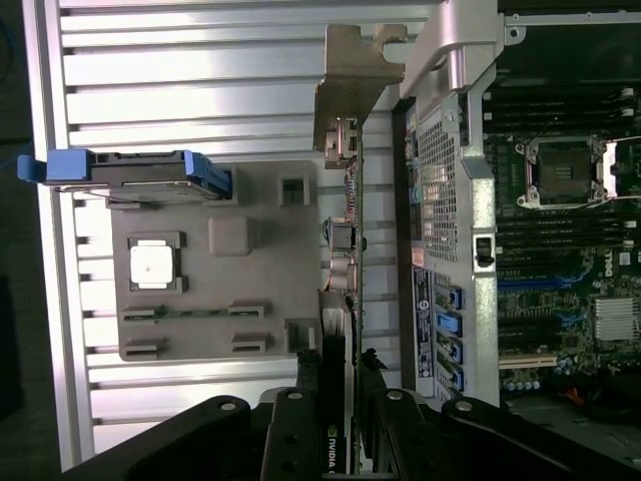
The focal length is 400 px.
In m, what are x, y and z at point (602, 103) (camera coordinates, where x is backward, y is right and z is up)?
(-0.410, 0.297, 0.148)

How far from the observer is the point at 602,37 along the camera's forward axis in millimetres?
286

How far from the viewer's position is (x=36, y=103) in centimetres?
41.1

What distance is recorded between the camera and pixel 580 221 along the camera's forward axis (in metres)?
0.417

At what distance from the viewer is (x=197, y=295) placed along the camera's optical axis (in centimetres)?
41.8

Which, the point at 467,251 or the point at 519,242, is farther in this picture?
the point at 519,242

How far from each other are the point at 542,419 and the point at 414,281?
178 millimetres

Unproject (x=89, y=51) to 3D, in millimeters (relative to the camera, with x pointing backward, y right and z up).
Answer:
(-415, -245, 206)

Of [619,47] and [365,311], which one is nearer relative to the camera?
[619,47]

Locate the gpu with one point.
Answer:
(344, 250)

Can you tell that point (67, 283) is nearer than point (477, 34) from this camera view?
No

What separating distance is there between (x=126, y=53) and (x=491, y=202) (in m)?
0.395

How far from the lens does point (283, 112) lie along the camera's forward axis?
421mm

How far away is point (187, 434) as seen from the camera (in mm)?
86

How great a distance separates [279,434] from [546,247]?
16.41 inches

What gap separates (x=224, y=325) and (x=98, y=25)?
345mm

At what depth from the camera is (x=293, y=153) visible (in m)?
0.424

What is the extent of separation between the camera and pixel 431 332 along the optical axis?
0.419 meters
